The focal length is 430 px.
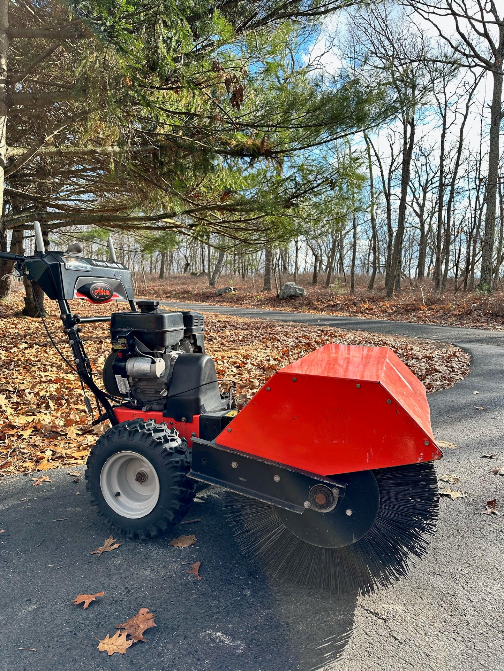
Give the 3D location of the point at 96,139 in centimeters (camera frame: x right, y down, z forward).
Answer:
(-201, -253, 559)

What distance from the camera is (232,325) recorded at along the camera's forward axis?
1209cm

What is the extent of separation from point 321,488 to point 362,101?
196 inches

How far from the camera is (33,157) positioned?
644 cm

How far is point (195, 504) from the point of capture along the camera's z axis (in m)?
2.95

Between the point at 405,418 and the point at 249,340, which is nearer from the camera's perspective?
the point at 405,418

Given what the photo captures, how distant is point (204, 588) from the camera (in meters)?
2.13

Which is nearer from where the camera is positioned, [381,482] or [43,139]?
[381,482]

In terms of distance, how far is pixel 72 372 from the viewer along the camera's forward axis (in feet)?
20.1

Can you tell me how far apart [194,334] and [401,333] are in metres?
9.50

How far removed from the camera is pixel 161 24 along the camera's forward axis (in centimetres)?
397

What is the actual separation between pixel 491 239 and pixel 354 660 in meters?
18.1

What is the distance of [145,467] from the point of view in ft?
8.54

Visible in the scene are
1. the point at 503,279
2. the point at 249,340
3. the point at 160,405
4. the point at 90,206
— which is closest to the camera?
the point at 160,405

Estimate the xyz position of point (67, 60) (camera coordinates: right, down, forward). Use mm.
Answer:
(-2080, -3106, 4883)

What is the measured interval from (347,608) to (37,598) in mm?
1468

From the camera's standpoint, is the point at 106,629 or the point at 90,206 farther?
the point at 90,206

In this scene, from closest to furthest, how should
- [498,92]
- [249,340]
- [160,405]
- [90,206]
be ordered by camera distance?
[160,405] < [90,206] < [249,340] < [498,92]

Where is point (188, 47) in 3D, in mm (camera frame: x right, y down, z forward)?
(-614, -2792, 4188)

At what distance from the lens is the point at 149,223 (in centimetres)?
809

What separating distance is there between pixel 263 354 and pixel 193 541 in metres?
5.15

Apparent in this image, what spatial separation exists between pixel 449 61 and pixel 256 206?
561 inches

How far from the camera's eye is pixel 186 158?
5.70 meters
